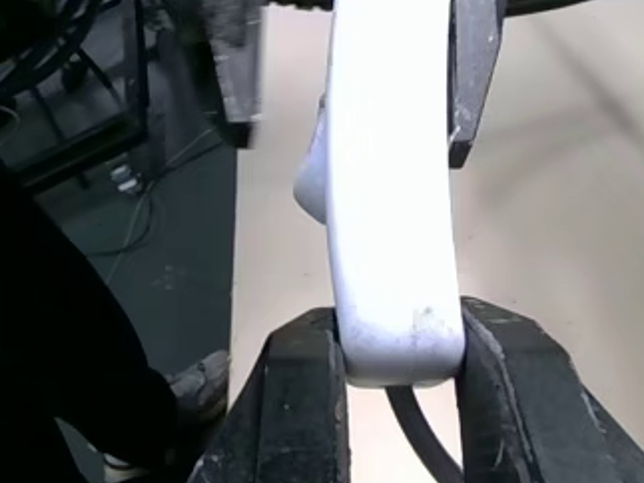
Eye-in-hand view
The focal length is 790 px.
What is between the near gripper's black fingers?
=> A long white object
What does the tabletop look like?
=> It is a plain, light beige surface.
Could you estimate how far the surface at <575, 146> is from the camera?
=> 28.0 cm
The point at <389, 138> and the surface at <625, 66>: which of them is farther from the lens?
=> The surface at <625, 66>
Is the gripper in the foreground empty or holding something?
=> Holding something
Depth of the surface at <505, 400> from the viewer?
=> 7.4 cm
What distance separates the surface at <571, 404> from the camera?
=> 7.2 cm
